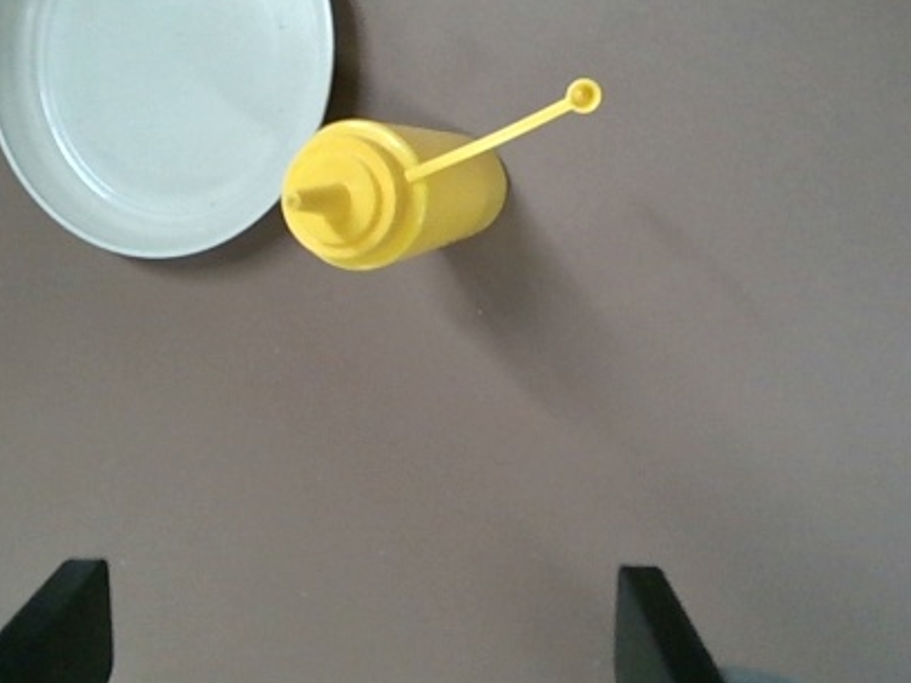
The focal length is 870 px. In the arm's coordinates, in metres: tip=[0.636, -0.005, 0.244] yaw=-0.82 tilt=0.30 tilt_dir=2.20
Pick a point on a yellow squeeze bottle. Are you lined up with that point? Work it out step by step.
Yellow squeeze bottle: pixel (380, 193)
Where the gripper would land: (555, 357)
Offset right in the picture ≈ -0.030 m
Offset up in the picture ≈ 0.075 m
Picture right, in the arm's axes = (cos(yaw), sin(yaw)) = (cos(-0.82), sin(-0.82)) = (0.682, -0.731)
Picture up, in the arm's axes = (-sin(yaw), cos(yaw)) = (0.731, 0.682)
Move = offset right × picture right + offset up × picture up = -0.030 × (0.682, -0.731) + 0.075 × (0.731, 0.682) = (0.034, 0.073) m
Goal = tip + move = (0.636, -0.005) + (0.034, 0.073) = (0.670, 0.068) m
Length of the move = √(0.034² + 0.073²) = 0.081 m
Lined up (within 0.02 m)? 0.081 ≥ 0.02, so no
